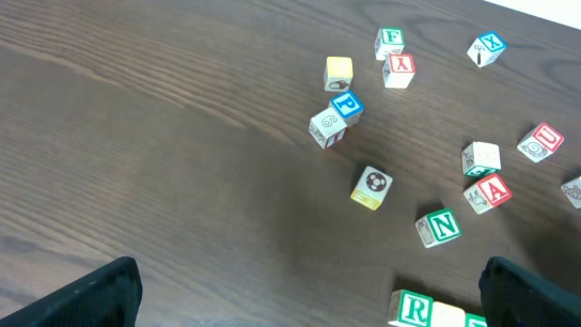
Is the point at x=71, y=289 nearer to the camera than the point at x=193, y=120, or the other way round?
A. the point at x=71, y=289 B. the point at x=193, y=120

A

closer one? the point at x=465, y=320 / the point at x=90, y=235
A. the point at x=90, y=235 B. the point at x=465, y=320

B

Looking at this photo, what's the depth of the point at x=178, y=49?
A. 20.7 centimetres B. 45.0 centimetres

B

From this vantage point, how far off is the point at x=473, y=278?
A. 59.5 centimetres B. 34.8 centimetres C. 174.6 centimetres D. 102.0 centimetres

B

